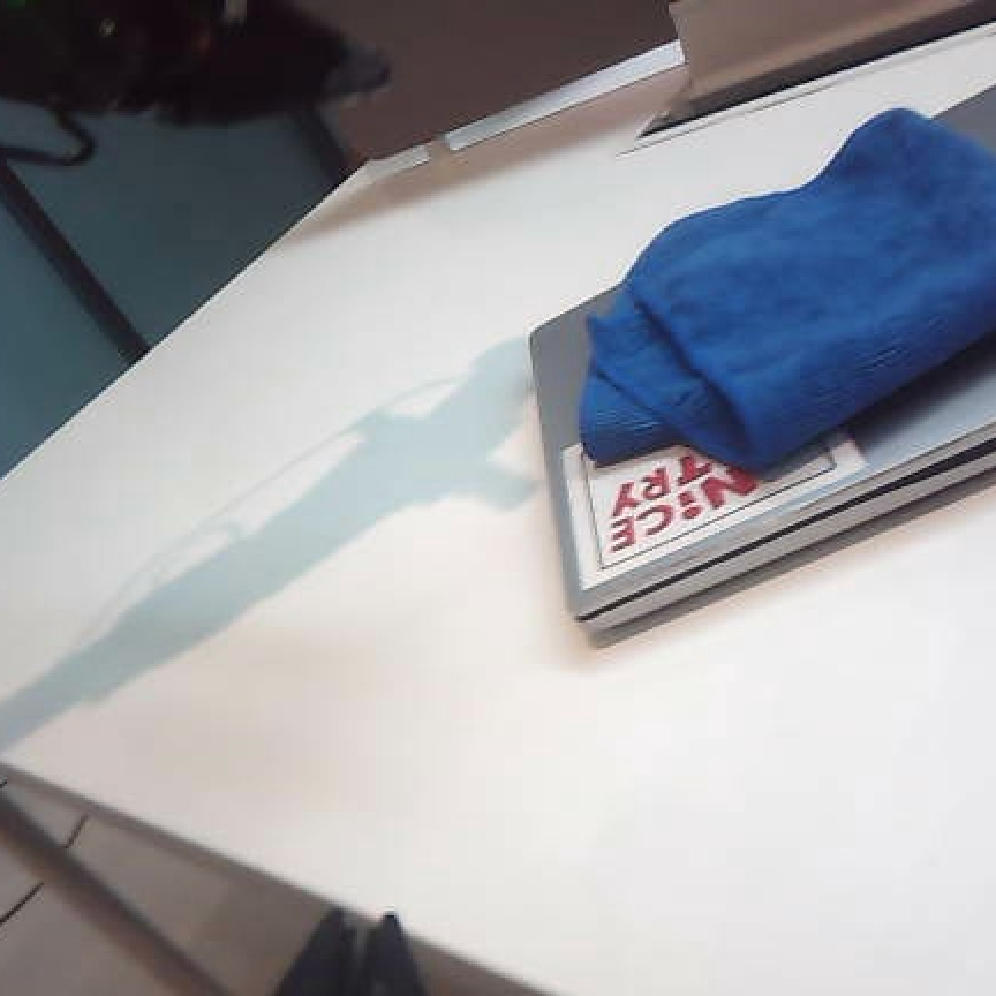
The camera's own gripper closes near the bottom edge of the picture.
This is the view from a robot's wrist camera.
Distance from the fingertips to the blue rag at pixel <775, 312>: 12.8 inches.
